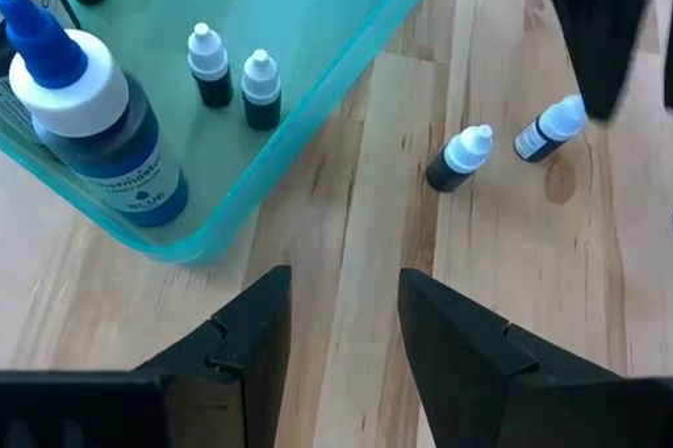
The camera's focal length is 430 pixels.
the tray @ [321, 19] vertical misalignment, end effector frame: up 79 mm
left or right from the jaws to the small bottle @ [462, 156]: right
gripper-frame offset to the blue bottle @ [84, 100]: left 74 mm, up 45 mm, forward 25 mm
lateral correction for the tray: left 7 mm
